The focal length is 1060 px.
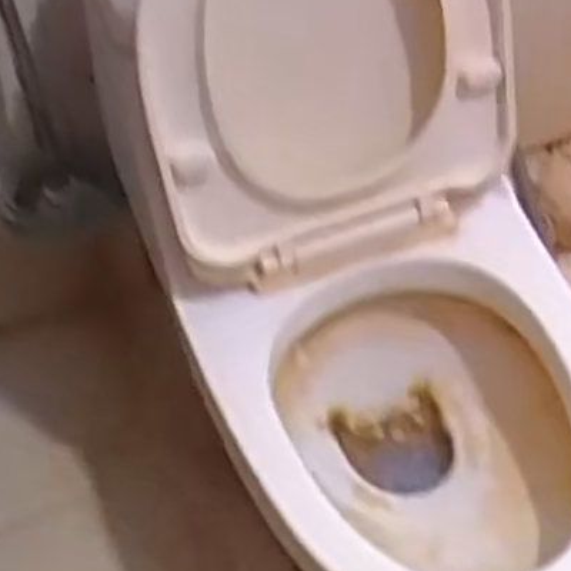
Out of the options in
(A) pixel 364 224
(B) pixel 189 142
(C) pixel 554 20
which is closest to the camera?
(B) pixel 189 142

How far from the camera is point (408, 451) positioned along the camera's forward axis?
3.670 ft

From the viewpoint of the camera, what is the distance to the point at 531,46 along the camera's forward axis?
4.766 feet

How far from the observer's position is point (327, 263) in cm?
99.6

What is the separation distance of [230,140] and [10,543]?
0.602 m

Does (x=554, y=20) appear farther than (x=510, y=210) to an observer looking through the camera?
Yes

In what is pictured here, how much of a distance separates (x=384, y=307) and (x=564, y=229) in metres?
0.489

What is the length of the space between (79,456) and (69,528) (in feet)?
0.282

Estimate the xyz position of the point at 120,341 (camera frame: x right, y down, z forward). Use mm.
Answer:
(-198, 67, 1283)

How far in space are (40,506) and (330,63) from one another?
66.1 centimetres

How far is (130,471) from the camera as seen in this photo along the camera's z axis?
125.0cm

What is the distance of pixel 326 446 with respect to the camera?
3.494ft

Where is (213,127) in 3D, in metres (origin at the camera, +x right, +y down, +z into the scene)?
(-0.060, -0.131, 0.879)

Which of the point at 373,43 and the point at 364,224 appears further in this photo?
the point at 364,224

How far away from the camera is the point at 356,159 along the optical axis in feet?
3.068

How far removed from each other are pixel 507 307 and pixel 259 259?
26.0 centimetres

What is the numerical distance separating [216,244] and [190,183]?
0.069m

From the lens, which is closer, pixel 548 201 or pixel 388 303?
pixel 388 303

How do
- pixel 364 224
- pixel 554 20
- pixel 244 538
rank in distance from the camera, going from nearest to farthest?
pixel 364 224
pixel 244 538
pixel 554 20

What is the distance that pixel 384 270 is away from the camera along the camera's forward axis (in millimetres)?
1018

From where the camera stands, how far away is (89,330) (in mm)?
1282

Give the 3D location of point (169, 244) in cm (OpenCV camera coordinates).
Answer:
(-10.3, -3.6, 94.0)

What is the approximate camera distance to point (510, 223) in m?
1.036
